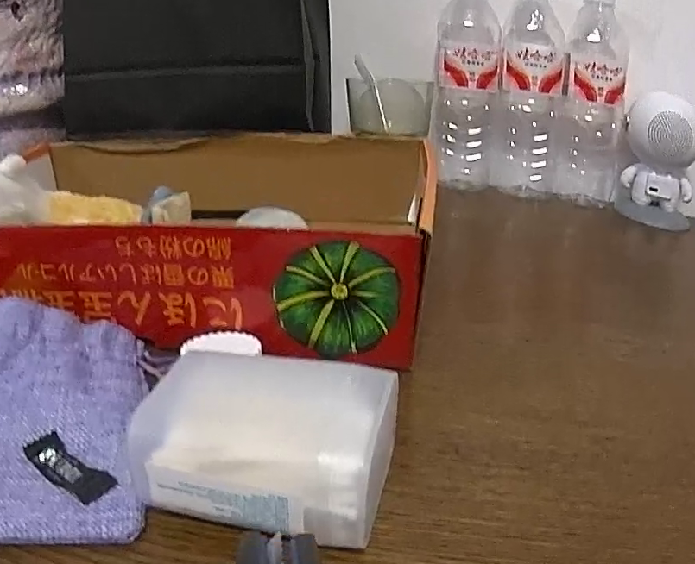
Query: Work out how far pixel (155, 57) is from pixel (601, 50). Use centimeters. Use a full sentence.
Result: The 3D distance between pixel (155, 57) and pixel (601, 50) comes to 42.8 centimeters.
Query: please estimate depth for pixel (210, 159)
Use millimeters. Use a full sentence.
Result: From where the picture was taken, pixel (210, 159) is about 516 millimeters away.
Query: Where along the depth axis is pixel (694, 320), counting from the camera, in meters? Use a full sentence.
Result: Pixel (694, 320) has a depth from the camera of 0.393 meters.
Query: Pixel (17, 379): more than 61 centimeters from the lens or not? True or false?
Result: false
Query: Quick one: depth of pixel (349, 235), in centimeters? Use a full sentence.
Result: Pixel (349, 235) appears at a camera distance of 28.6 centimeters.
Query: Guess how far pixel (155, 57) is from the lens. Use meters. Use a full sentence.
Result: The camera sees pixel (155, 57) at a depth of 0.584 meters.
